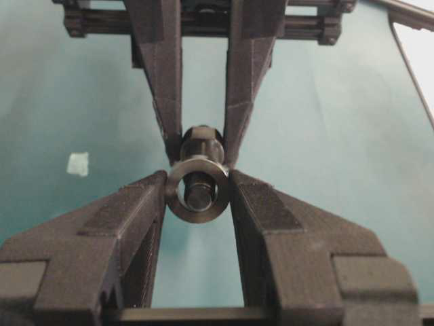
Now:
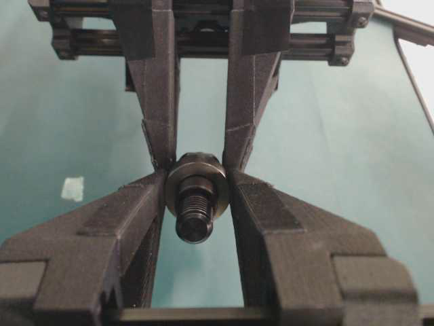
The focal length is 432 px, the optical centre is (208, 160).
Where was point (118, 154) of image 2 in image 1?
[120, 131]
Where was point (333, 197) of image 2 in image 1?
[330, 171]
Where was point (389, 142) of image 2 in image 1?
[384, 121]
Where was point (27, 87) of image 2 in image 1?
[31, 69]
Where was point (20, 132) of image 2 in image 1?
[26, 110]
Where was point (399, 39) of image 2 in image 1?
[394, 23]
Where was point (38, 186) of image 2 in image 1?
[45, 161]
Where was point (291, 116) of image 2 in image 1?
[287, 96]
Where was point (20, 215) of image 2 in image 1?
[28, 187]
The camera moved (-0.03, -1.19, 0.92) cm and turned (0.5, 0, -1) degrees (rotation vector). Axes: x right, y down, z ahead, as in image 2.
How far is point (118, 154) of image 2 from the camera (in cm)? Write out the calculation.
In image 1: (120, 131)
Lens distortion: small
With the camera's turn undone = (120, 131) rotated by (-0.5, 0, 1) degrees = (121, 133)
Disparity in y = 133 - 154 = -21 px
Pixels from centre = 133 - 160 = -27 px
Depth = (focal length · move down - pixels from centre · move ahead) / disparity = (432 · (-1.19) - (-27) · 0.92) / (-21) = (-514.08 - (-24.84)) / (-21) = -489.24 / (-21) = 23.3 cm
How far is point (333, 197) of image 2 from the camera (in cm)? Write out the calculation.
In image 1: (330, 171)
Lens distortion: small
With the camera's turn undone = (330, 171) rotated by (-0.5, 0, 1) degrees = (330, 177)
Disparity in y = 177 - 197 = -20 px
Pixels from centre = 177 - 160 = 17 px
Depth = (focal length · move down - pixels from centre · move ahead) / disparity = (432 · (-1.19) - 17 · 0.92) / (-20) = (-514.08 - 15.64) / (-20) = -529.72 / (-20) = 26.5 cm
